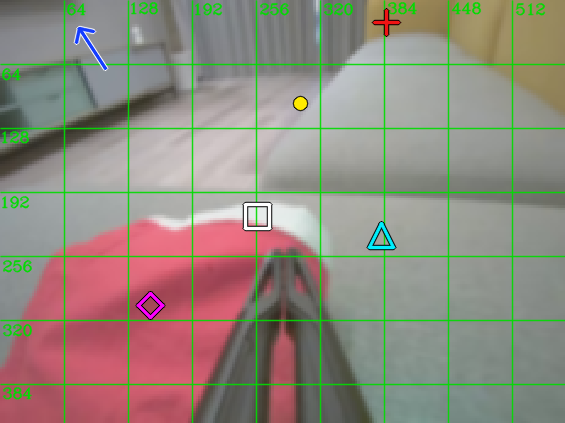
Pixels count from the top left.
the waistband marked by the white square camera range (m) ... 0.16
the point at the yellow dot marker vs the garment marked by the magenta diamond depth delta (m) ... 2.10
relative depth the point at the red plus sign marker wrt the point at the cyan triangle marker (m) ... 2.02
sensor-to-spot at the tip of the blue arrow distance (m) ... 2.24
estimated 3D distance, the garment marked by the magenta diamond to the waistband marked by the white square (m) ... 0.07
